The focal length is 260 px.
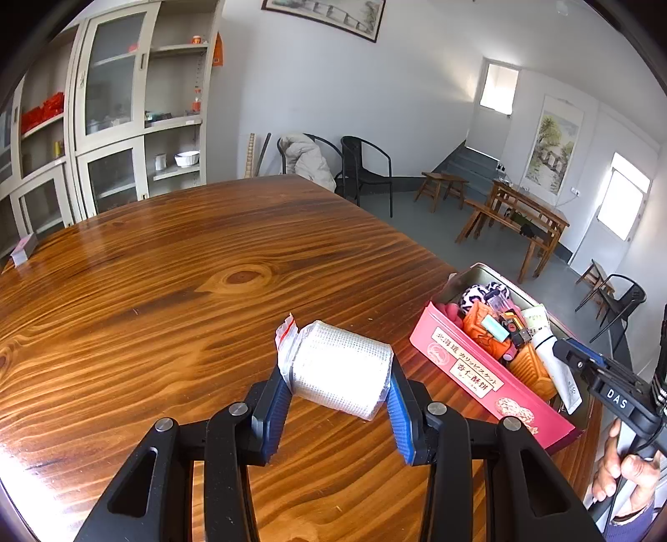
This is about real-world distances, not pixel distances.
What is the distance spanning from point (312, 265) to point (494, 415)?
0.308m

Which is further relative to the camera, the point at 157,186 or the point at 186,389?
the point at 157,186

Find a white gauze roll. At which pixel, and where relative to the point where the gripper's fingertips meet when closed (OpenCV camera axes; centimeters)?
(340, 373), offset (0.1, -0.4, -3.6)

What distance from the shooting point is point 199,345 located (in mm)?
233

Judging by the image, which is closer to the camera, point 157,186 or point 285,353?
point 285,353

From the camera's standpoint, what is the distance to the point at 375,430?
0.197 meters

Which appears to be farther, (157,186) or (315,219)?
(157,186)

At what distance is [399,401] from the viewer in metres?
0.079

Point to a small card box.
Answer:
(24, 248)

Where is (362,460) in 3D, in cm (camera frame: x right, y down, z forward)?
(2.0, 13.5, 17.5)

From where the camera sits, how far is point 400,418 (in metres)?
0.076

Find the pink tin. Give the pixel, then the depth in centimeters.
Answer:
(480,375), 22.0 centimeters

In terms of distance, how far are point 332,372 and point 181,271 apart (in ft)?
1.028

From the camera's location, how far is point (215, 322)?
259 mm

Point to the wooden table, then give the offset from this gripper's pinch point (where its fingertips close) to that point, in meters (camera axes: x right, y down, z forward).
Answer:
(167, 292), offset (-0.218, -0.035, 0.147)

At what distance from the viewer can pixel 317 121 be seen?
6.234 ft

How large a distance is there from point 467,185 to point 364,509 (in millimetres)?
4312

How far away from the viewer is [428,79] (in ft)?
7.369

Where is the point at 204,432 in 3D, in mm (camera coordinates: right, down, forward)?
(-42, 44, 64)

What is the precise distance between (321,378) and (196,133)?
1.712 m

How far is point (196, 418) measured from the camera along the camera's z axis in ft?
0.569
